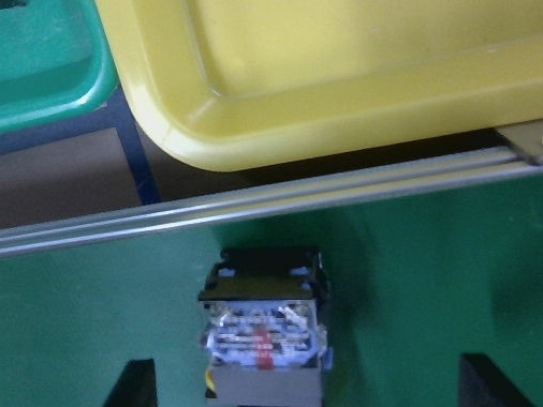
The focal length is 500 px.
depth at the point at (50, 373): 20 centimetres
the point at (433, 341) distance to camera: 16 centimetres
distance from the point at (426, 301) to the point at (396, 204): 3 centimetres
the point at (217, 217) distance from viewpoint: 16 centimetres
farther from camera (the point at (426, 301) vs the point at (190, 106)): The point at (190, 106)
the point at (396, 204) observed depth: 15 centimetres
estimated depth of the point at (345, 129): 18 centimetres
